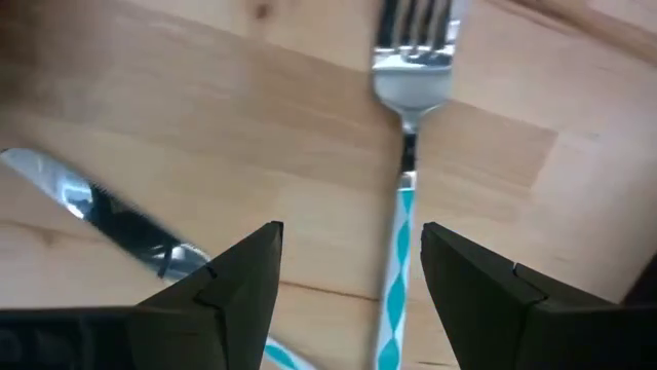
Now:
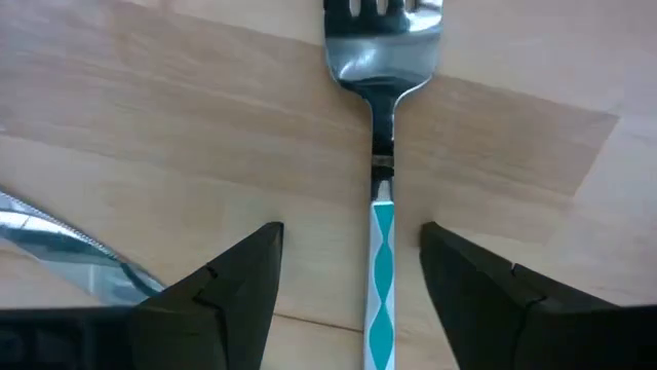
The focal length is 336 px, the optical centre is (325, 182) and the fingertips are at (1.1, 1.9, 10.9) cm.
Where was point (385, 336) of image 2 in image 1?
[399, 299]
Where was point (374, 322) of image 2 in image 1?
[391, 288]
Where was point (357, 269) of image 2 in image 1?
[378, 245]
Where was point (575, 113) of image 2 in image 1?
[531, 129]
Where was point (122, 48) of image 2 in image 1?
[216, 65]
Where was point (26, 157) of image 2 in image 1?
[101, 143]
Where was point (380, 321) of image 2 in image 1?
[396, 287]
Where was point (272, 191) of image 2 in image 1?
[317, 182]
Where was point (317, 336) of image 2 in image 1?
[335, 305]
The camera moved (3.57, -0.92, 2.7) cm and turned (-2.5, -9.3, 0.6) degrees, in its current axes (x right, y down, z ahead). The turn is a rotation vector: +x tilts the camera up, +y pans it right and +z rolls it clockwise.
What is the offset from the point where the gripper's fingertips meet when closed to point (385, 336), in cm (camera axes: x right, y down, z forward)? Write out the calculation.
In image 1: (399, 299)
Lens distortion: small
With the camera's turn undone = (399, 299) rotated by (2.5, 9.3, -0.6) degrees = (459, 287)
Parallax in x = 459 − 385 = 74 px
Pixels from centre = 459 − 325 = 134 px
Depth = (focal length × move right − pixels from centre × move ahead) ÷ parallax = (336 × 3.57 − 134 × 2.7) ÷ 74 = (1199.52 − 361.8) ÷ 74 = 837.72 ÷ 74 = 11.3 cm
Right of the camera = (x − centre x) × depth ÷ focal length = (385 − 325) × 11.3 ÷ 336 = 2.0 cm
Down from the camera = (y − centre y) × depth ÷ focal length = (336 − 182) × 11.3 ÷ 336 = 5.2 cm
Offset = (right, down, depth) − fingertips = (2.0, 5.2, 11.3) − (1.1, 1.9, 10.9) = (0.9, 3.3, 0.4) cm
Would closing now pinch that exact spot? no
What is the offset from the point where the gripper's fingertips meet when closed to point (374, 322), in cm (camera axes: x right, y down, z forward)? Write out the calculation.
In image 1: (391, 288)
Lens distortion: small
With the camera's turn undone = (391, 288) rotated by (2.5, 9.3, -0.6) degrees = (450, 276)
Parallax in x = 450 − 374 = 76 px
Pixels from centre = 450 − 325 = 125 px
Depth = (focal length × move right − pixels from centre × move ahead) ÷ parallax = (336 × 3.57 − 125 × 2.7) ÷ 76 = (1199.52 − 337.5) ÷ 76 = 862.02 ÷ 76 = 11.3 cm
Right of the camera = (x − centre x) × depth ÷ focal length = (374 − 325) × 11.3 ÷ 336 = 1.6 cm
Down from the camera = (y − centre y) × depth ÷ focal length = (322 − 182) × 11.3 ÷ 336 = 4.7 cm
Offset = (right, down, depth) − fingertips = (1.6, 4.7, 11.3) − (1.1, 1.9, 10.9) = (0.5, 2.8, 0.4) cm
Would closing now pinch that exact spot? no
